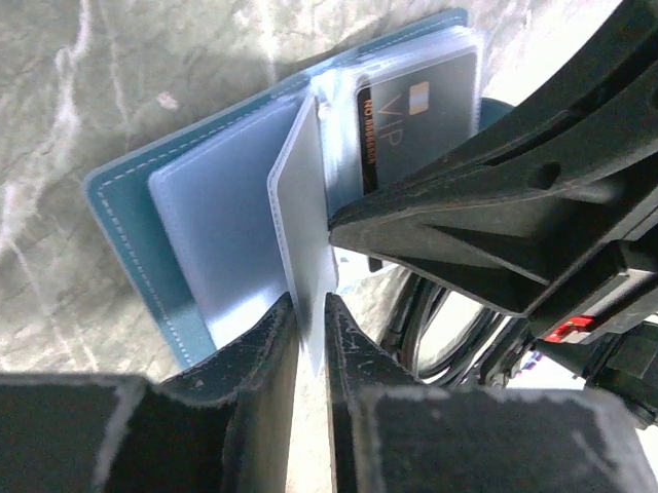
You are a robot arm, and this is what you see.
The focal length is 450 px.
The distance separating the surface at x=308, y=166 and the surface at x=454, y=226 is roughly 5.5 cm.
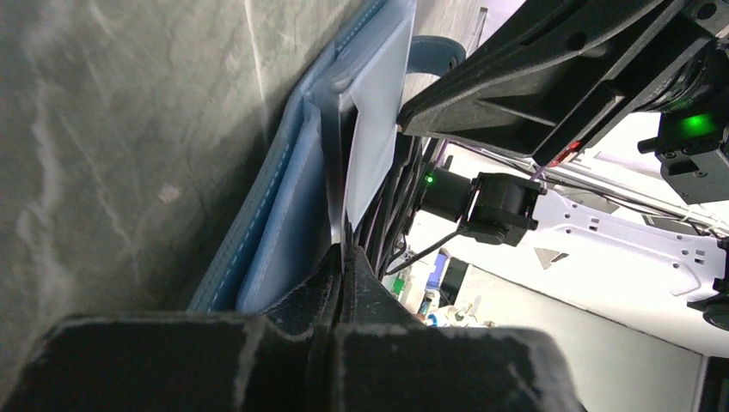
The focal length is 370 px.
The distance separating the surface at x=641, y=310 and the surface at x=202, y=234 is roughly 311.2 cm.
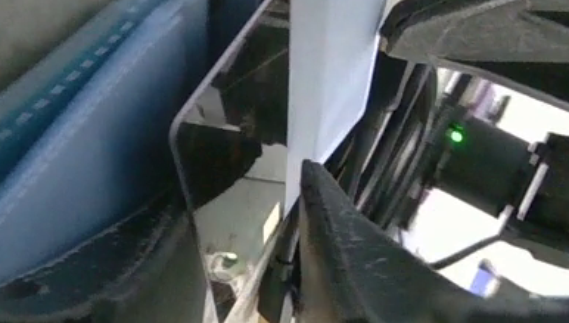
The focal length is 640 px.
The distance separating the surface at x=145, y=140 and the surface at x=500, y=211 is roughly 40.1 cm.
